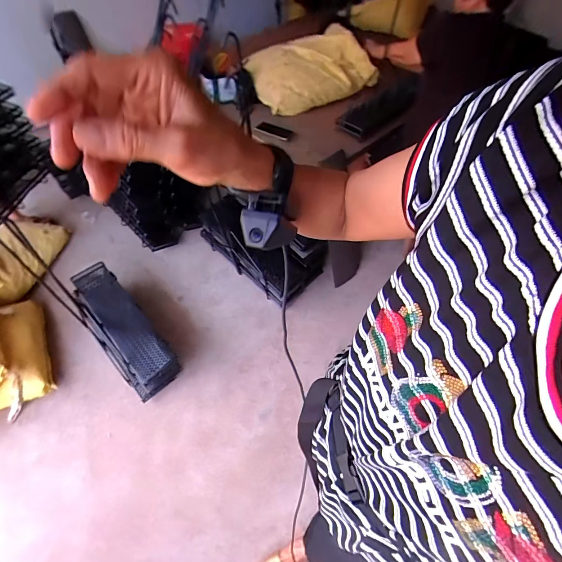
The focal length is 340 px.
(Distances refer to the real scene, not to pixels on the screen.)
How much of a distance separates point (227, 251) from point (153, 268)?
1.157ft

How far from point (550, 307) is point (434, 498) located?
16.6 centimetres

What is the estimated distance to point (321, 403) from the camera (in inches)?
18.45

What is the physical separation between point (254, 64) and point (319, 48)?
0.275 m

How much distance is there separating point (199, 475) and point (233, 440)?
0.488 feet

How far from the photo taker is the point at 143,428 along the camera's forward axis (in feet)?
3.931

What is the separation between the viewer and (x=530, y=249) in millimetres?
183

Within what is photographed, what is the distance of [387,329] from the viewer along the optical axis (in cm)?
26.8

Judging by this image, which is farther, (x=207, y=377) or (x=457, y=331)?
(x=207, y=377)

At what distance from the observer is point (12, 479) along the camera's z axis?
1.116m

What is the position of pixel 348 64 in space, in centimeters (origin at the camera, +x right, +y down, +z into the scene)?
(27.9, -89.9, 141.3)

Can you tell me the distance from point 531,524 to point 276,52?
155.8cm

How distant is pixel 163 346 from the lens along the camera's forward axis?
119.6 cm

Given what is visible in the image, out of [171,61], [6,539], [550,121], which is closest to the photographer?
[550,121]

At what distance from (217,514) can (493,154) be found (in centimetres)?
125.3

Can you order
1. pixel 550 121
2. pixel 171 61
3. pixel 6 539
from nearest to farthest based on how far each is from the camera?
pixel 550 121 → pixel 6 539 → pixel 171 61

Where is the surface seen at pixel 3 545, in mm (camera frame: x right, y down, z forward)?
(-835, 796, 1025)

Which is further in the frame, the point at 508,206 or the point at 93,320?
the point at 93,320

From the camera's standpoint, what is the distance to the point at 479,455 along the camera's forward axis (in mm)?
189

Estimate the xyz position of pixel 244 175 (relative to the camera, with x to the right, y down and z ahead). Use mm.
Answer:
(-28, -81, 259)

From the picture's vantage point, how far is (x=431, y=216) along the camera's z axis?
257 millimetres

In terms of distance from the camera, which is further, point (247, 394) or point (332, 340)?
point (332, 340)

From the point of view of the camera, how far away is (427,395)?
9.28 inches
